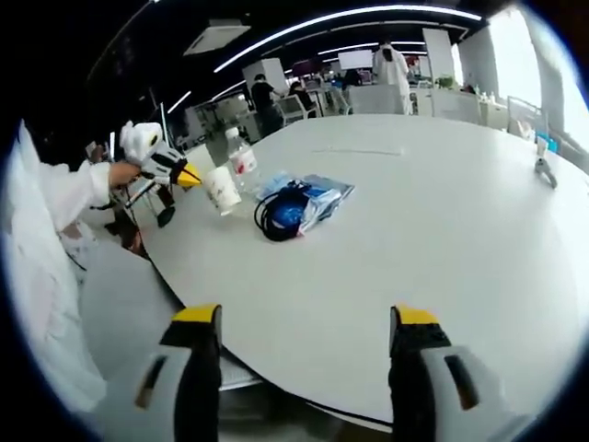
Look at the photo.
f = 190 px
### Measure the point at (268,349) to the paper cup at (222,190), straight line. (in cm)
Around 28.8 cm.

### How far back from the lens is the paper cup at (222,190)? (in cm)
Around 34.6 cm.

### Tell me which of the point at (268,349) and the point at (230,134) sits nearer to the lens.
The point at (268,349).

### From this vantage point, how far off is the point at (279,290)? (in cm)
Around 25.2 cm.

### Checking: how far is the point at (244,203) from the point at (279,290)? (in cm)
Around 28.4 cm.

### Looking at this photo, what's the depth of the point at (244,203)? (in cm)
Around 46.8 cm.

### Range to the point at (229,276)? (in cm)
Around 29.3 cm.

